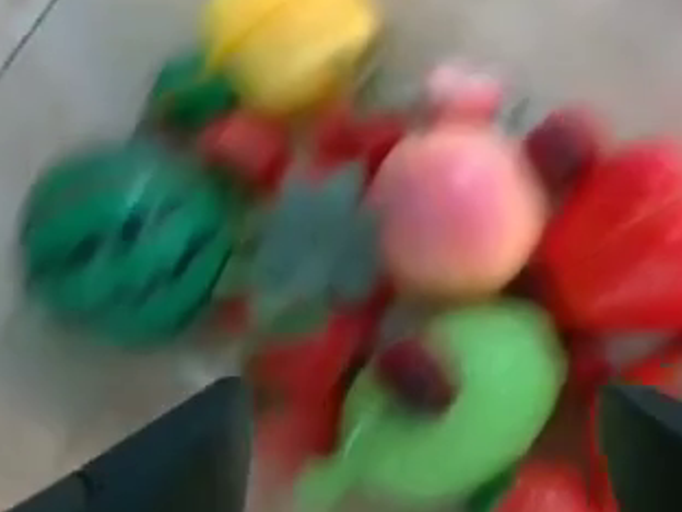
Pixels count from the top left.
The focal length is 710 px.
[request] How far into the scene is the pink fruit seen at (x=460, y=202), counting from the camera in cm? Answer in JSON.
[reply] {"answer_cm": 20.9}
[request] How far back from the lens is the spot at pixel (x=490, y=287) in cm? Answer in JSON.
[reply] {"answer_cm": 21.5}
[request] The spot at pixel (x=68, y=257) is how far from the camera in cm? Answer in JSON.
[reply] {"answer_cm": 19.8}
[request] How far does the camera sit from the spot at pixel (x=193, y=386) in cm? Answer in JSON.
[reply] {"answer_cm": 24.5}
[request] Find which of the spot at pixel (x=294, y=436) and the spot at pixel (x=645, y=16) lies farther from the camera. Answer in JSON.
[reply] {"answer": "spot at pixel (x=645, y=16)"}
